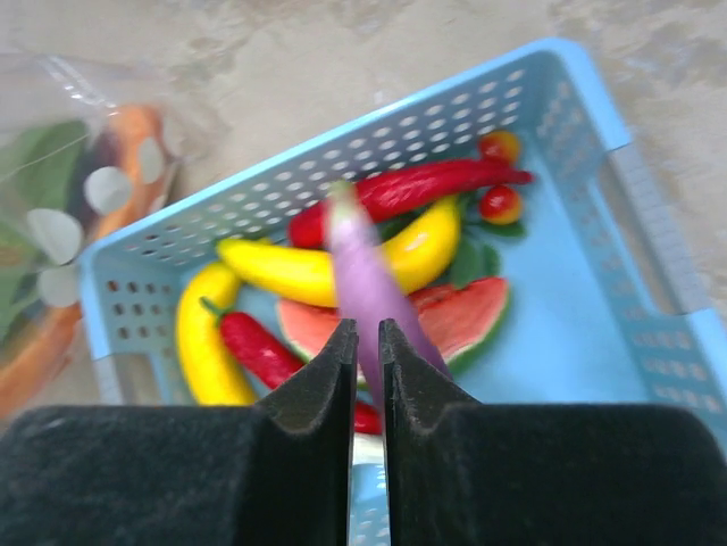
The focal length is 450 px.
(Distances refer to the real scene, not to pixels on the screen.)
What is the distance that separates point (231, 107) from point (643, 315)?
12.28 inches

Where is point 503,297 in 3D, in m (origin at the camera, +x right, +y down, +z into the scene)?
(0.078, 0.011, 0.264)

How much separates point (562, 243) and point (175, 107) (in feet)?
1.011

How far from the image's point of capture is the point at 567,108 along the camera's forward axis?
0.735 ft

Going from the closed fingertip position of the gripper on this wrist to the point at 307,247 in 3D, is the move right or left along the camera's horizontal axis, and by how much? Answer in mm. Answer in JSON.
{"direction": "left", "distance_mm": 39}

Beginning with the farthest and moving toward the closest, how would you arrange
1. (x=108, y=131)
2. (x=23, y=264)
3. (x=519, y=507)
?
(x=108, y=131) > (x=23, y=264) > (x=519, y=507)

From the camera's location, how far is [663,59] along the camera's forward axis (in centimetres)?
28.0

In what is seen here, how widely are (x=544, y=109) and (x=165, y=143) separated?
9.85 inches

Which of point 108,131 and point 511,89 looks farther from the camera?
point 108,131

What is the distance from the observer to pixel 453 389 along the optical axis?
87 millimetres

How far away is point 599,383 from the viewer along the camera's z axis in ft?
0.871

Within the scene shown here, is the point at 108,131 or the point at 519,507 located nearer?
the point at 519,507

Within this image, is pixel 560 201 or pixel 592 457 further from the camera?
pixel 560 201

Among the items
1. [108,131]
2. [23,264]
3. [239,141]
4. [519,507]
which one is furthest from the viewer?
[239,141]

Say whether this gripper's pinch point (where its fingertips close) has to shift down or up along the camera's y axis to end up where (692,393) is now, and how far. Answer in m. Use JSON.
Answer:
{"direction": "down", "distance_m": 0.039}

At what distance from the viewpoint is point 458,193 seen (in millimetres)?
269

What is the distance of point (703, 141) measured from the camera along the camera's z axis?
0.887ft

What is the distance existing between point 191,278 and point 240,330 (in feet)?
0.234

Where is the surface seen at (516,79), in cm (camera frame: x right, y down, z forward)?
(7.4, -10.2, 22.7)

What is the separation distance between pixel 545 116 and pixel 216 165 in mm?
234

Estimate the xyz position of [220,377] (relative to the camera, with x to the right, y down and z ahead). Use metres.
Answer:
(-0.094, 0.061, 0.279)

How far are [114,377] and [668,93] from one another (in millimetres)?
373

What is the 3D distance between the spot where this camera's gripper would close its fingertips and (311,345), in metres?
0.132

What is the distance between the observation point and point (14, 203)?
217mm

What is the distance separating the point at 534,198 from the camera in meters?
0.285

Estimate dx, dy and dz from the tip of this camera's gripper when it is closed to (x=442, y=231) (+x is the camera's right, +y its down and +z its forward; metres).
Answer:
(0.042, -0.043, 0.108)

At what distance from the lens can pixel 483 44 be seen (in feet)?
1.001
